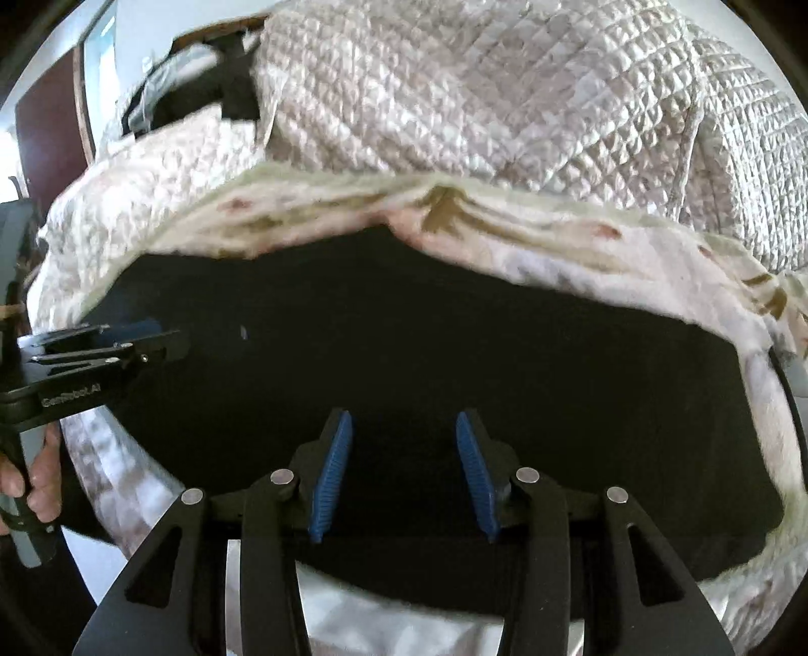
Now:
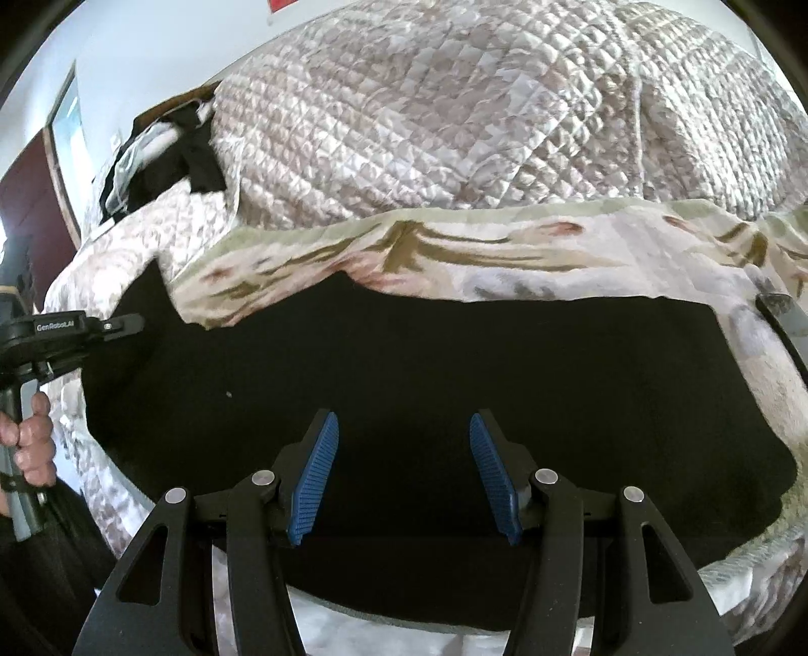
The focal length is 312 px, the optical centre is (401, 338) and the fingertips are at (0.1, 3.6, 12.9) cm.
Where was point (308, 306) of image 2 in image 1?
[341, 251]
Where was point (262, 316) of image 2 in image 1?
[284, 257]
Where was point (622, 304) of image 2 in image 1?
[657, 319]
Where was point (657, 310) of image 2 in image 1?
[686, 333]
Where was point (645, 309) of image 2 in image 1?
[676, 329]
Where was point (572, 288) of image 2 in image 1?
[610, 291]
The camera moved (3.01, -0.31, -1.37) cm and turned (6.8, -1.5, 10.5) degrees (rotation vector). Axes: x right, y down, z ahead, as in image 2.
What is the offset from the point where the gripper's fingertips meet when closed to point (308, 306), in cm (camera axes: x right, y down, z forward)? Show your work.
In image 1: (341, 251)
Lens distortion: small
With the camera's turn undone = (341, 251) rotated by (-6.8, 1.5, -10.5) degrees = (340, 301)
Shift in x = 340 − 308 = 32 px
Pixels from centre = 340 − 401 = -61 px
Depth = (focal length × move right − pixels from centre × move ahead) / shift = (312 × 3.01 − (-61) × (-1.37)) / 32 = (939.12 − 83.57) / 32 = 855.55 / 32 = 26.7 cm
Right of the camera ≈ -8.3 cm
Down from the camera ≈ -2.9 cm
From the fingertips = (right, down, depth) − fingertips = (-8.3, -2.9, 26.7) − (0.1, 3.6, 12.9) = (-8.4, -6.5, 13.8) cm
Would the fingertips close on that exact spot? no
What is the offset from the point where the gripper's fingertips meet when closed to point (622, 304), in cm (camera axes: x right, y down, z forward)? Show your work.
In image 1: (657, 319)
Lens distortion: too large to triangulate
Depth ≈ 18.0 cm
Right of the camera ≈ 15.8 cm
Down from the camera ≈ -2.5 cm
From the fingertips = (right, down, depth) − fingertips = (15.8, -2.5, 18.0) − (0.1, 3.6, 12.9) = (15.7, -6.1, 5.1) cm
Would the fingertips close on that exact spot? no
